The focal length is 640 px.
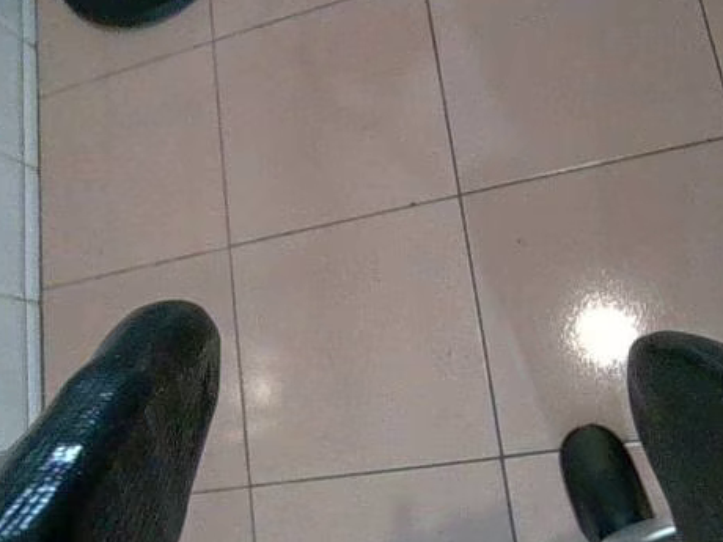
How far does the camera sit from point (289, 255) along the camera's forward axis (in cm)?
80.1

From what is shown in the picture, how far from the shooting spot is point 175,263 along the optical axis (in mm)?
857

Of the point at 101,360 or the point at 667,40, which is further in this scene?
the point at 667,40

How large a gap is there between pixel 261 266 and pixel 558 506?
445 millimetres

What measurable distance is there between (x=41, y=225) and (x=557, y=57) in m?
0.73

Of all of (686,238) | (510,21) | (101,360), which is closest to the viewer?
(101,360)

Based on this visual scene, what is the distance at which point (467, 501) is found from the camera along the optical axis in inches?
26.08

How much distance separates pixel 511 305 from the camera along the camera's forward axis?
2.271 feet

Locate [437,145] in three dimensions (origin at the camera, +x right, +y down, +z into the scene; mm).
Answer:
(92, -149, 765)

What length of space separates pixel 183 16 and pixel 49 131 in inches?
10.32

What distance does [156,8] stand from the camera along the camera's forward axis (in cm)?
93.0

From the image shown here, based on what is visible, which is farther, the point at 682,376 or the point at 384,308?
the point at 384,308

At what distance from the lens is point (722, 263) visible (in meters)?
0.63

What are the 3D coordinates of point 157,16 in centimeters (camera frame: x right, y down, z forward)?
(-28.8, -36.2, 94.0)

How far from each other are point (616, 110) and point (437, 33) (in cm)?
24.1

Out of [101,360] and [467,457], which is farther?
[467,457]

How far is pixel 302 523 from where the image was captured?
71.7cm

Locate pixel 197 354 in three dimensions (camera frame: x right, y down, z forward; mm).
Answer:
(-23, 12, 91)

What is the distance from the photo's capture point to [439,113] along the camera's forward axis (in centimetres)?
77.4

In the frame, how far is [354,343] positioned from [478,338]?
0.14m

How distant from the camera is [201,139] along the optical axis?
2.901 feet

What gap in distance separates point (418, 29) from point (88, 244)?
1.749 feet

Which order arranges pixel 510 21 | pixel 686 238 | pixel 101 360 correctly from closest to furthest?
1. pixel 101 360
2. pixel 686 238
3. pixel 510 21
